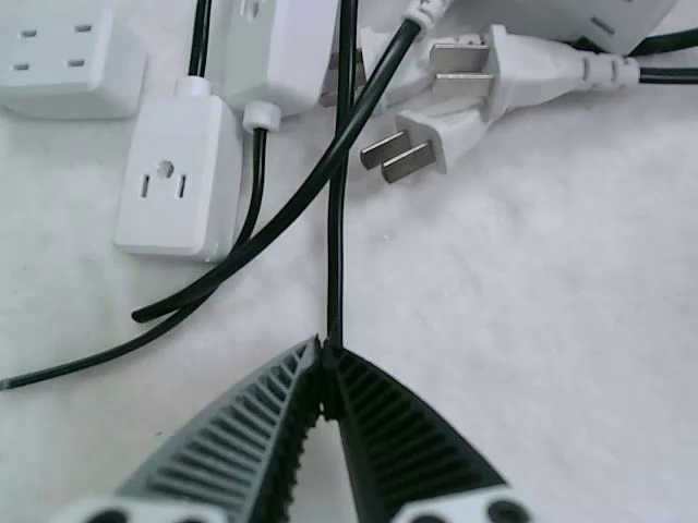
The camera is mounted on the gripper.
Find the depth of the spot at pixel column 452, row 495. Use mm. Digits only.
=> 80
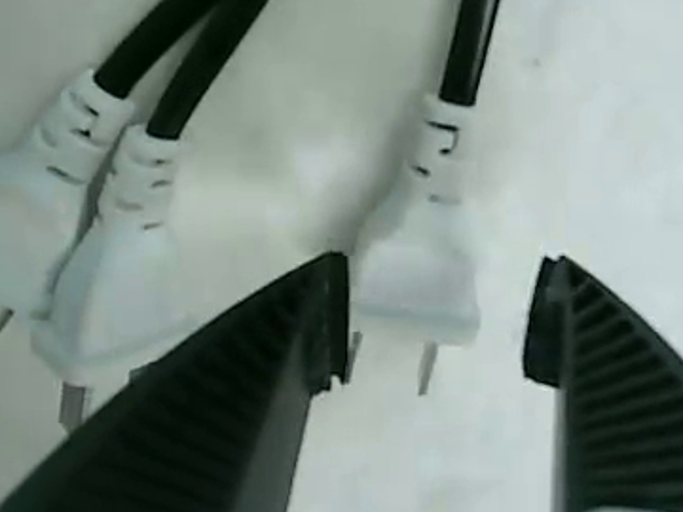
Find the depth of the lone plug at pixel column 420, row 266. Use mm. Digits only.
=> 133
